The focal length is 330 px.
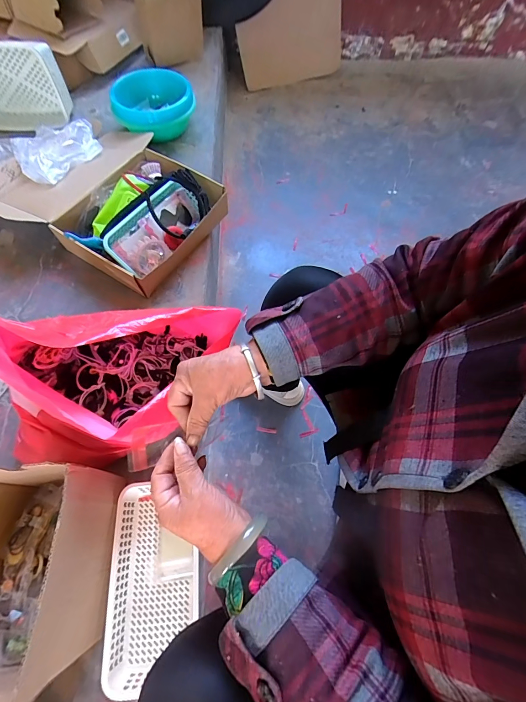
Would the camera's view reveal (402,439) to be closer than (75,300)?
Yes

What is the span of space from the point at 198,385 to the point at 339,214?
102.7 centimetres

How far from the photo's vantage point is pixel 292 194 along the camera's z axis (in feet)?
3.918

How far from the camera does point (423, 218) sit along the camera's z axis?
1.149m

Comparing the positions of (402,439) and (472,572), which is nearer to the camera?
(472,572)

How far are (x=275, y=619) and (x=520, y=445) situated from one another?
0.229m

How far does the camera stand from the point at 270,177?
4.036 ft

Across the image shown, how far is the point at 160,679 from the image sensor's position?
30.6 cm

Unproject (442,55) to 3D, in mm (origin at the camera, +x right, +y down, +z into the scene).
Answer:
(795, -1312, 1468)

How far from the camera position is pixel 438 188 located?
120.0 cm

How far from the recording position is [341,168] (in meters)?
1.272

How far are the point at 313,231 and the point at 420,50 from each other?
1110 mm

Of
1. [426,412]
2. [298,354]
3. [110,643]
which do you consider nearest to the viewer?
[426,412]

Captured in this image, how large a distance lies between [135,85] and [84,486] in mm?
1147

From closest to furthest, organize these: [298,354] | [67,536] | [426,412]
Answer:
[426,412] → [298,354] → [67,536]

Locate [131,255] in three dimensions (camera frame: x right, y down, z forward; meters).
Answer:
(-0.288, -0.208, 0.723)

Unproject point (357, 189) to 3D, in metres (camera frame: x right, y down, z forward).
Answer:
(0.341, -0.583, 1.195)

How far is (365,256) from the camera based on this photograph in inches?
42.13

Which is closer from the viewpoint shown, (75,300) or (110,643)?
(110,643)

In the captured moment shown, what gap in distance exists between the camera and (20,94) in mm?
1065

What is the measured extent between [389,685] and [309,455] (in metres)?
0.550

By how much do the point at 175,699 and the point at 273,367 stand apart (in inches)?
12.01

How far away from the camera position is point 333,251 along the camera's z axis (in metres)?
1.085
